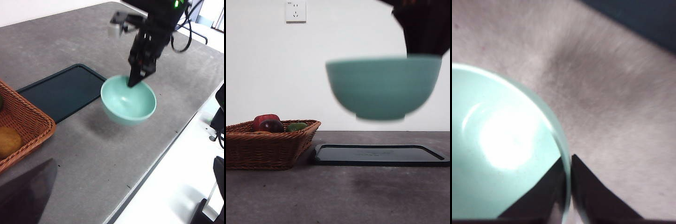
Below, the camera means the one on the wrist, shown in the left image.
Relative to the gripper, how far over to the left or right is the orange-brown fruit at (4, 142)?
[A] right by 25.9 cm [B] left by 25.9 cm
B
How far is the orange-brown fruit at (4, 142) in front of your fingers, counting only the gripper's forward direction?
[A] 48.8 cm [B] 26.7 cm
B
